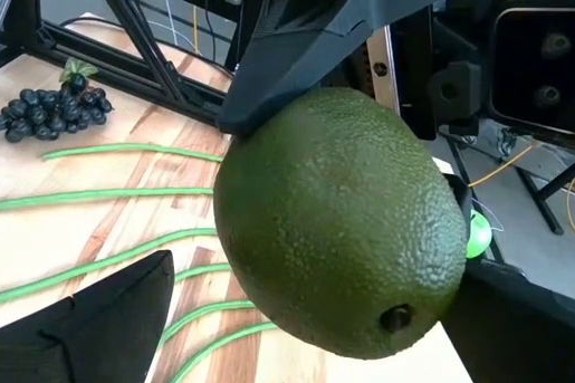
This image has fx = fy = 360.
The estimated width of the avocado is 53 mm.
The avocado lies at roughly 72 mm from the camera.
